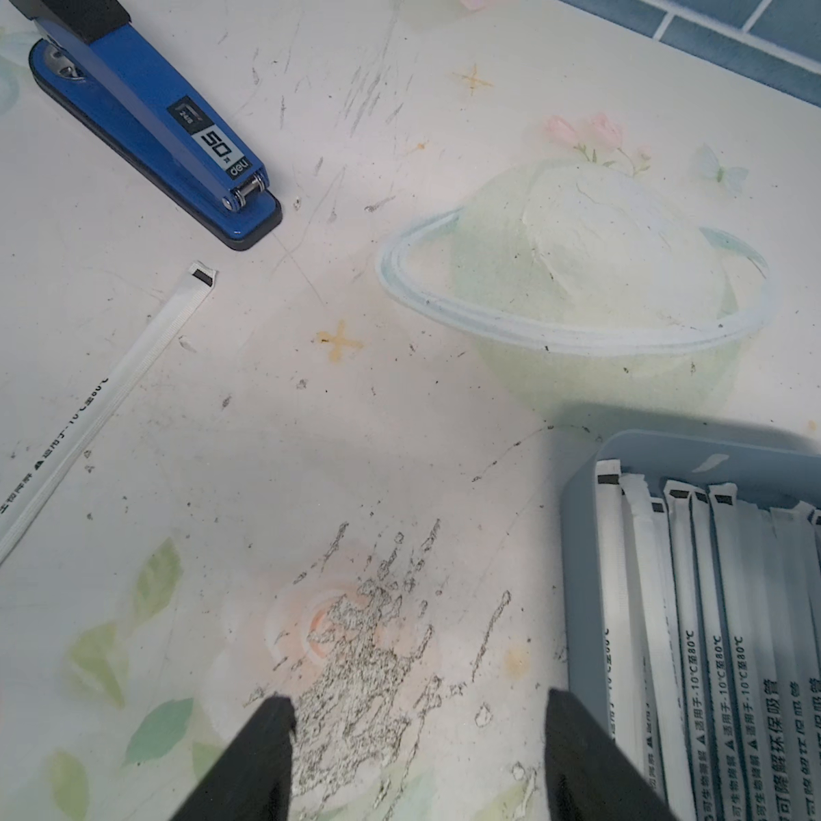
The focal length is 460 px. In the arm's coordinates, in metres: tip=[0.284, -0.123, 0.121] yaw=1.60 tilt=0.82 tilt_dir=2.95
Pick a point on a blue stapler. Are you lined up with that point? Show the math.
Blue stapler: at (97, 66)
Where the gripper would land, going straight down: (358, 651)
Error right in the image ≈ -0.131 m
Error up in the image ≈ 0.238 m
Image right, in the arm's axes = (cos(yaw), sin(yaw)) = (cos(1.60), sin(1.60)) = (-0.029, 1.000)
Image up, in the arm's axes = (-sin(yaw), cos(yaw)) = (-1.000, -0.029)
Move = error right * image right + error up * image up = -0.131 * (-0.029, 1.000) + 0.238 * (-1.000, -0.029) = (-0.234, -0.138) m
New position = tip + move = (0.284, -0.123) + (-0.234, -0.138) = (0.050, -0.261) m
Distance to move = sqrt((-0.234)^2 + (-0.138)^2) = 0.272 m
Lined up (within 0.02 m)? 0.272 >= 0.02, so no
